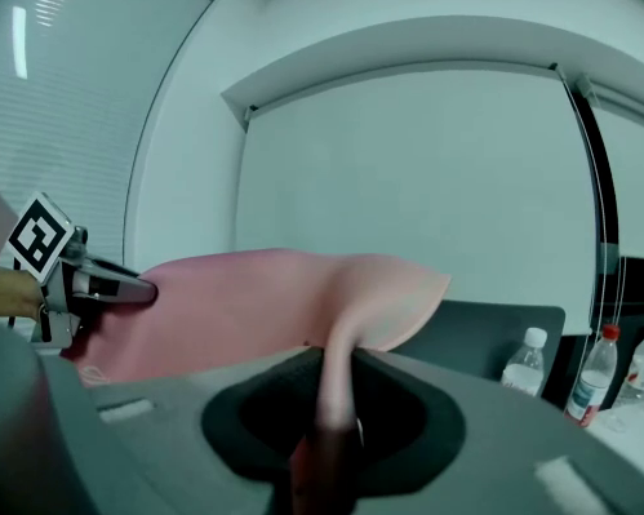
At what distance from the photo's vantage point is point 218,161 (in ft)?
2.458

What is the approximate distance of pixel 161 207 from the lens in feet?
1.895

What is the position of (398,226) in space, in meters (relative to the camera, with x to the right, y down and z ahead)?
(0.206, -0.084, 0.500)

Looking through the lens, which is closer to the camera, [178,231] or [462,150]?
[462,150]

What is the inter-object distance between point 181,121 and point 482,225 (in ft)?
3.483

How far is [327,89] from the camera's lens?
59.4 centimetres

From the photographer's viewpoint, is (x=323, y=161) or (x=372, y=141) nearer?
(x=372, y=141)

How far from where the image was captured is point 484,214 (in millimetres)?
392

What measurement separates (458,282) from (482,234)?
0.136 meters

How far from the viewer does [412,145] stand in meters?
0.470

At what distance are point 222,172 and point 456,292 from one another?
974 millimetres

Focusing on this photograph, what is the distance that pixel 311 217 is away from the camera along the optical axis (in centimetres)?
62.9

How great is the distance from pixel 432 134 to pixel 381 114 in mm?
178

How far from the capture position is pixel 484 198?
38.9 cm

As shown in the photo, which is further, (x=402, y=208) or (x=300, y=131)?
(x=300, y=131)

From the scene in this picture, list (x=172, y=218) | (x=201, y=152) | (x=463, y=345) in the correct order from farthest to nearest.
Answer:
(x=201, y=152)
(x=172, y=218)
(x=463, y=345)

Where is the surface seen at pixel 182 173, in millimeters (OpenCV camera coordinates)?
(-533, -311, 624)

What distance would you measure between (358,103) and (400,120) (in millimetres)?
168

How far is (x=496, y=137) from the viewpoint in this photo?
356mm

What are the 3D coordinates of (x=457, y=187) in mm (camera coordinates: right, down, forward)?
(351, -181, 421)

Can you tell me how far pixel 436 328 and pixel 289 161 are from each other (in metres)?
0.684

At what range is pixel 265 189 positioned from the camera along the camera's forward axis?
0.727 meters

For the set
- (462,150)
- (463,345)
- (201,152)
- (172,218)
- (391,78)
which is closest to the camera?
(463,345)
